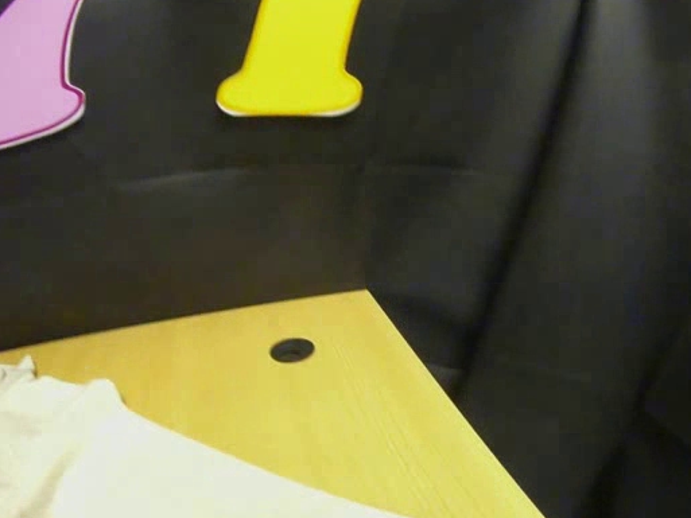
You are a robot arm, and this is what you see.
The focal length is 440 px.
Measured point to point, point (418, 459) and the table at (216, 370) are 25.6 centimeters apart.
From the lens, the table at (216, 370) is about 46.1 centimeters away.
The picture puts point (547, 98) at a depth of 52.8 centimeters.
